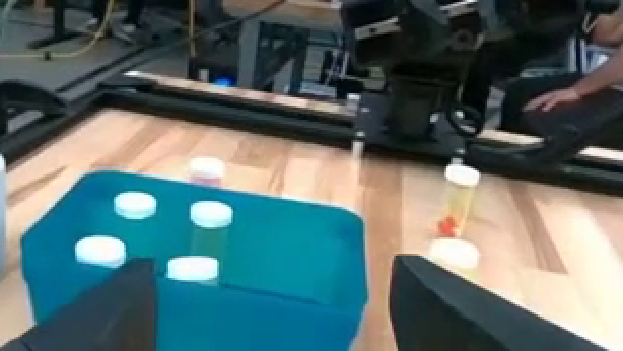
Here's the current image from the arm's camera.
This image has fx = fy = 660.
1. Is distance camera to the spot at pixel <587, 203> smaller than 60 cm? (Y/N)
N
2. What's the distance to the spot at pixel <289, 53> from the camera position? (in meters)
That's 2.79 m.
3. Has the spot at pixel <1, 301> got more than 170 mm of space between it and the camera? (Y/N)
Y
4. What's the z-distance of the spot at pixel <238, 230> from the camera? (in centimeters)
I'd say 45 cm.
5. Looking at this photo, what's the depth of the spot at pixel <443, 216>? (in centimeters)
Around 59 cm.
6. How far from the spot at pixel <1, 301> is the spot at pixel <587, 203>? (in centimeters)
I'd say 58 cm.
